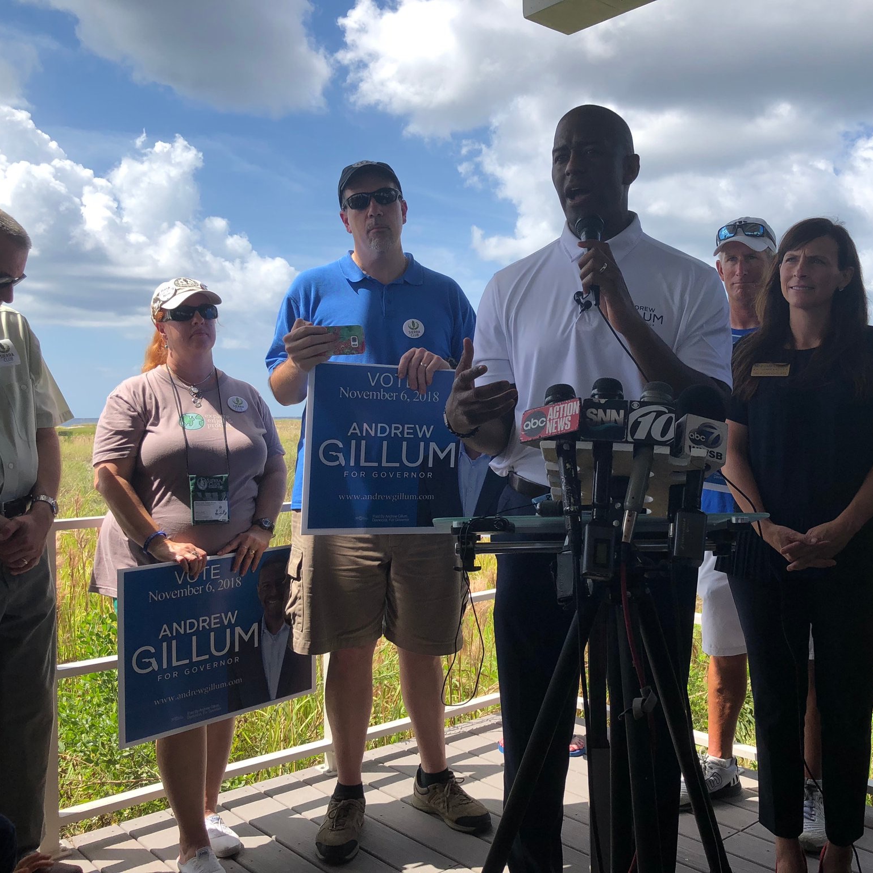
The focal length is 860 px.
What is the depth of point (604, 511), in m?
1.383
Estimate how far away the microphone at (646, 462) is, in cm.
136.9
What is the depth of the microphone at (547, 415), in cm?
142.3
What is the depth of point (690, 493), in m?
1.427
